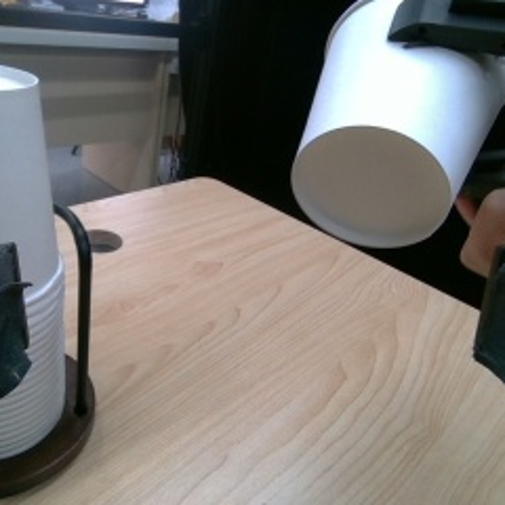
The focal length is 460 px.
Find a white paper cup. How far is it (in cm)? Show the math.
Pixel: (409, 99)
Edge pixels: (372, 245), (428, 47)
Size in the image = √((428 − 372)² + (245 − 47)²) = 206 px
True size ≈ 6.9 cm
Depth = focal length × true size ÷ size in the image = 460 × 6.9 ÷ 206 = 15.4 cm
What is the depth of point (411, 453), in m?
0.30
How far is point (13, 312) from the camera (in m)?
0.08
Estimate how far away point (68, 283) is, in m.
0.41
